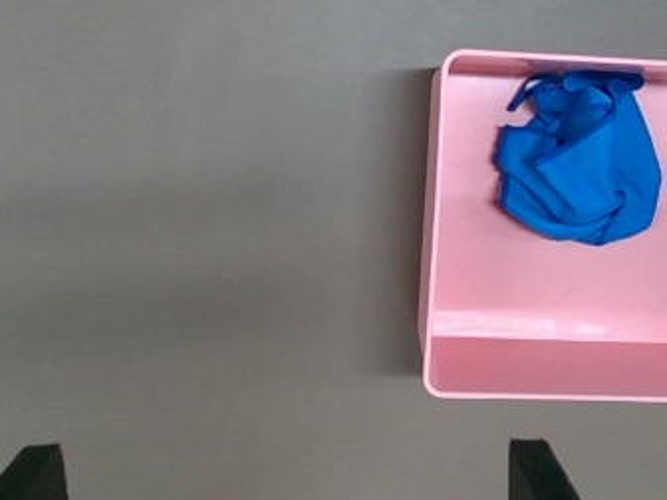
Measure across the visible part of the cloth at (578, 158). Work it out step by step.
Physical size ≈ 13.0 cm
Endpoints: (495, 158), (658, 158)
Size in pixels = 658 - 495 = 163 px
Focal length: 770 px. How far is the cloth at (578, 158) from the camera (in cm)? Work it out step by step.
Depth = focal length · physical size / size in pixels = 770 · 13.0 / 163 = 61.4 cm
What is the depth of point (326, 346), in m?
0.64
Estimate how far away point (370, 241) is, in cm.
62.8
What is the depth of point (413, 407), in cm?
64.7
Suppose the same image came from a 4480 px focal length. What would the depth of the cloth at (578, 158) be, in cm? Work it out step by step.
Depth = focal length · physical size / size in pixels = 4480 · 13.0 / 163 = 357.3 cm
